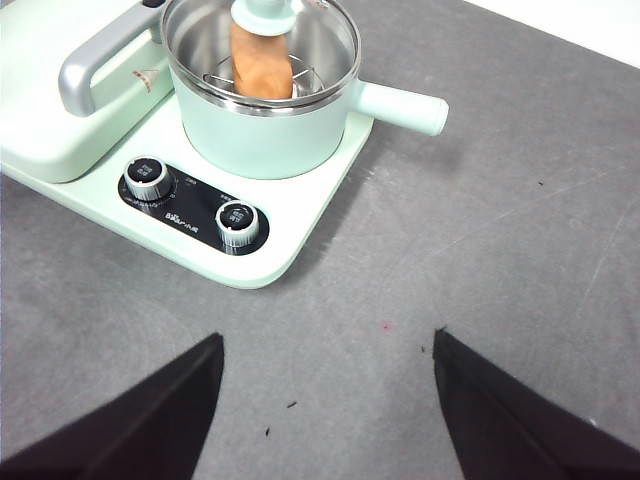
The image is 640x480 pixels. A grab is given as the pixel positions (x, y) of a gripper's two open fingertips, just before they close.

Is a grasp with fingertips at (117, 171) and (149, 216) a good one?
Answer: No

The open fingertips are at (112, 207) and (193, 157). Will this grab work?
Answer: No

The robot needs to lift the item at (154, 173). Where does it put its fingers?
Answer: [[123, 201], [173, 166]]

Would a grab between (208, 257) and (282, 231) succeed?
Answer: No

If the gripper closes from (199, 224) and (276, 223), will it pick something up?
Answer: Yes

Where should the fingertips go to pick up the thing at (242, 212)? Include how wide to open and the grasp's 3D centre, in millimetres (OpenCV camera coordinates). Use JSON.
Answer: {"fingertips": [[203, 229], [271, 225]], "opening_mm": 55, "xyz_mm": [-74, -9, 369]}

